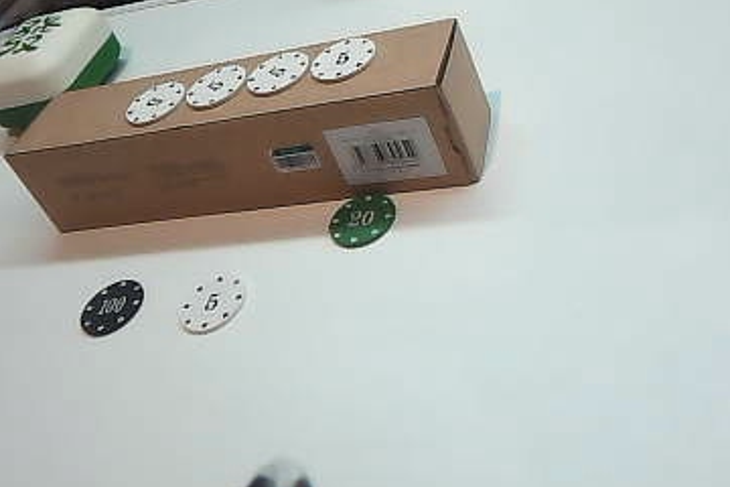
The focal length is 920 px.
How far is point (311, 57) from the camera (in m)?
0.53
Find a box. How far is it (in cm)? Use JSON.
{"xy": [402, 124], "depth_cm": 48.3}
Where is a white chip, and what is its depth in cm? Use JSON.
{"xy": [159, 98], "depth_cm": 55.9}
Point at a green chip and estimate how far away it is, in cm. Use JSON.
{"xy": [366, 216], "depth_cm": 50.8}
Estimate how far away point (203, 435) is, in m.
0.43
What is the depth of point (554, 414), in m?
0.37
